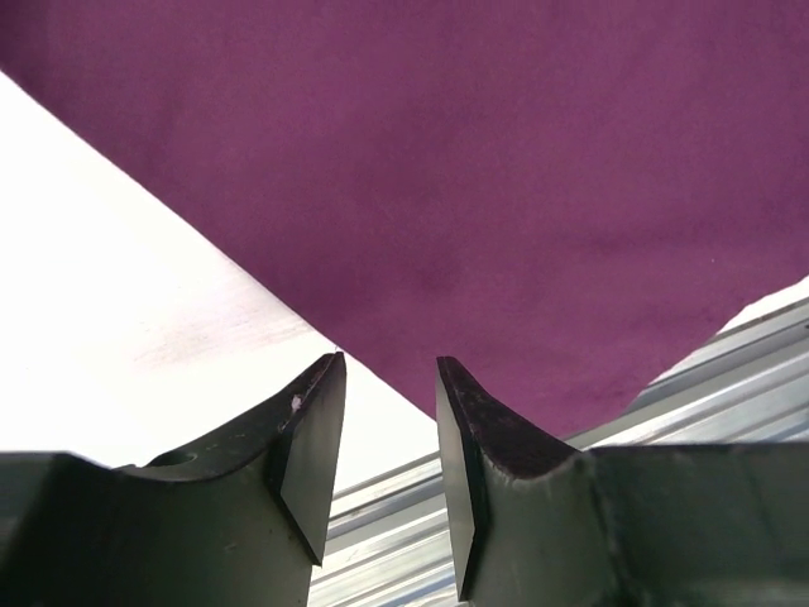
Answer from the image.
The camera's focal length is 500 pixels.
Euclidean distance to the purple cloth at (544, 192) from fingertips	3.3 inches.
